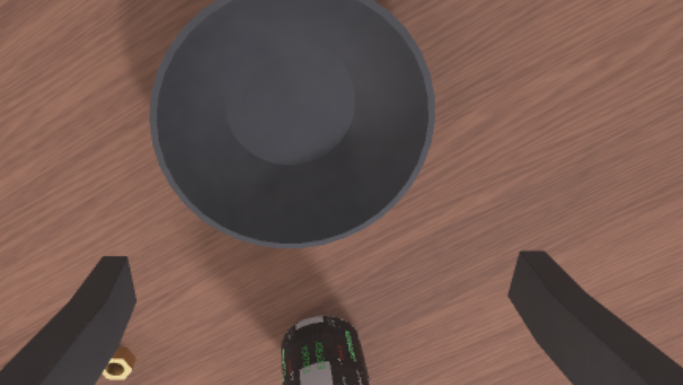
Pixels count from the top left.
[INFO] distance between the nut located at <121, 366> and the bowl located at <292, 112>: 21.2cm
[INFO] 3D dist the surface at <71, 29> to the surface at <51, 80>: 2.8cm
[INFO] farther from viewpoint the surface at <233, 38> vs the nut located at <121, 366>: the nut located at <121, 366>
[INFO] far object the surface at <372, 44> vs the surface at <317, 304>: the surface at <317, 304>
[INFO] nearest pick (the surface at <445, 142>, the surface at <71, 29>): the surface at <71, 29>
